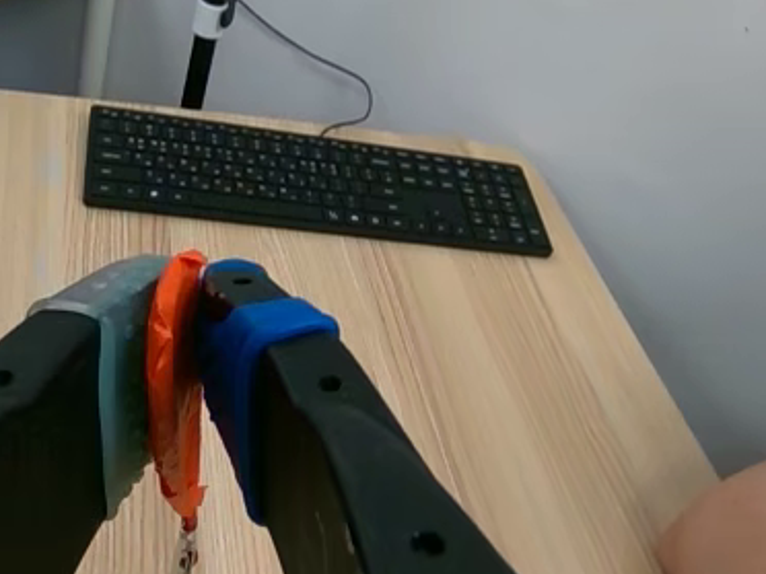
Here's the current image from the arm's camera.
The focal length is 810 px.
In this image, which is closer: the thin orange-red strap or the black keyboard?
thin orange-red strap
What is the maximum extent of the black keyboard (inches)? Just the number.
16.2
